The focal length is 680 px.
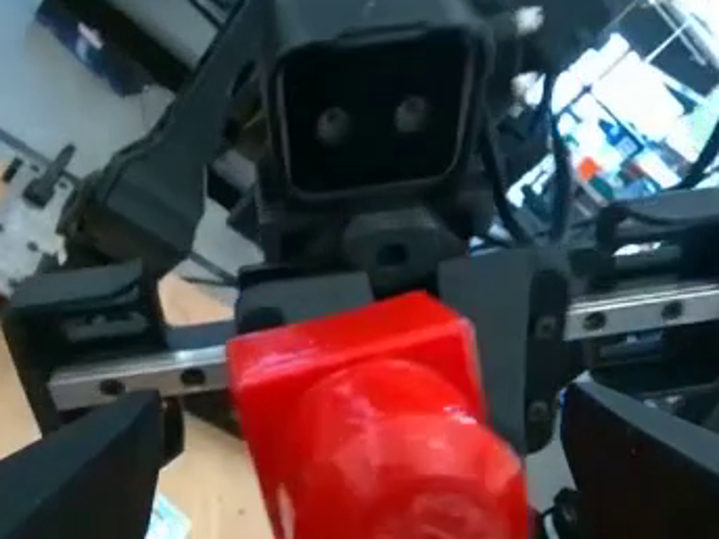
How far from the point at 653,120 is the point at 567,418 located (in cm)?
468.5

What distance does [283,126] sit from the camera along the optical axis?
6.11 inches

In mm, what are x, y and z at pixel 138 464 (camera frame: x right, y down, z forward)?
(-31, 27, 91)

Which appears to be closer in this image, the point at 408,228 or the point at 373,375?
the point at 373,375

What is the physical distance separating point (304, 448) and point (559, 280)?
9.8 centimetres

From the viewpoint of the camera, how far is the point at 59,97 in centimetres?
250.2

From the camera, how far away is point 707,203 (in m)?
0.172

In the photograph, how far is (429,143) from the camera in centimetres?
16.6

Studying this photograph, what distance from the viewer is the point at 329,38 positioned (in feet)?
0.473

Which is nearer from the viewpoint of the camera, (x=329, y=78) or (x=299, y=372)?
(x=299, y=372)

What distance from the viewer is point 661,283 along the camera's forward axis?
183mm

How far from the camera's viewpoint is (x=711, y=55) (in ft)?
14.311

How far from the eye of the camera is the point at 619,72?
446.2 centimetres

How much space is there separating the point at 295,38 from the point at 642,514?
10.9 cm

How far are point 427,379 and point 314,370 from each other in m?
0.014

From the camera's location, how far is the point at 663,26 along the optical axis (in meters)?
4.449

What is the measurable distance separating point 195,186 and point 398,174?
34.4cm

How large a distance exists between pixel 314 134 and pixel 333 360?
82 mm

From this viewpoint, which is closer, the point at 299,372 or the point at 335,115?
the point at 299,372

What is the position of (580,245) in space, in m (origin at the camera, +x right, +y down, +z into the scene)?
(0.056, -0.006, 0.180)

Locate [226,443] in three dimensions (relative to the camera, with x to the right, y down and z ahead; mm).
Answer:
(-115, 150, 571)

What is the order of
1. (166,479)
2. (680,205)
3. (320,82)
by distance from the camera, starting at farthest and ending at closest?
(166,479) → (680,205) → (320,82)

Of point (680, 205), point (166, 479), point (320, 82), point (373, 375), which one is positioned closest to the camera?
point (373, 375)
